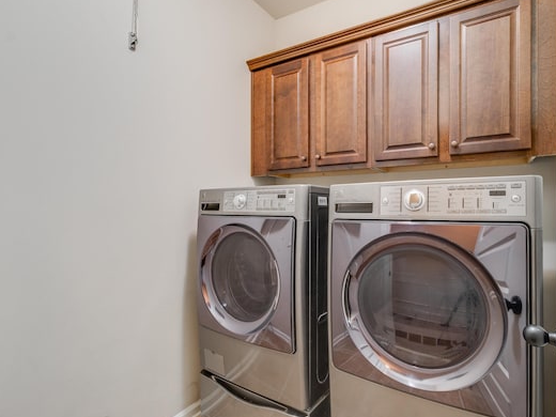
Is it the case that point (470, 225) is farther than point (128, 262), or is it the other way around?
point (128, 262)

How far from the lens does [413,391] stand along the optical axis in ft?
3.43

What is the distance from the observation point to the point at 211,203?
158cm

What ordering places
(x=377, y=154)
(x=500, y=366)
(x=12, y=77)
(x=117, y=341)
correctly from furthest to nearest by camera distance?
(x=377, y=154), (x=117, y=341), (x=12, y=77), (x=500, y=366)

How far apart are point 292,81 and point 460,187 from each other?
4.45 feet

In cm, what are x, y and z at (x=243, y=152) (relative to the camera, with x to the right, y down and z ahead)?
(-24, -39, 215)

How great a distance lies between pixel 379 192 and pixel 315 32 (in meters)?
1.65

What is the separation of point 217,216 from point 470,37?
1486 millimetres

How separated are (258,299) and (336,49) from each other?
150 centimetres

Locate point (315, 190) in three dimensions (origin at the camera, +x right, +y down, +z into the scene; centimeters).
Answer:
(17, -8, 137)

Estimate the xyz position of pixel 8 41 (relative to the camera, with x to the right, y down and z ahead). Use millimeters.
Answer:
(-943, -585, 1114)

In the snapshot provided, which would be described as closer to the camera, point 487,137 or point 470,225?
point 470,225

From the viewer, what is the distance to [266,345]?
53.2 inches

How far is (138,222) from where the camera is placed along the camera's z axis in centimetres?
150

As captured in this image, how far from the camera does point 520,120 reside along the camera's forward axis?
1.34 meters

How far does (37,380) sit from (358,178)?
1938mm

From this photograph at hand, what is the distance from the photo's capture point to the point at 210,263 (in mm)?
1560

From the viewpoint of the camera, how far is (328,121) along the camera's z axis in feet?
6.10

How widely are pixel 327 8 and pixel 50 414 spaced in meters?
2.73

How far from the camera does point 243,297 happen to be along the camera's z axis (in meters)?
1.52

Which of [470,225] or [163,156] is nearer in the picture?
[470,225]

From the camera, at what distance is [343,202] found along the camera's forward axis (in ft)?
3.99

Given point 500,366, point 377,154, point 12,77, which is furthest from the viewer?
point 377,154
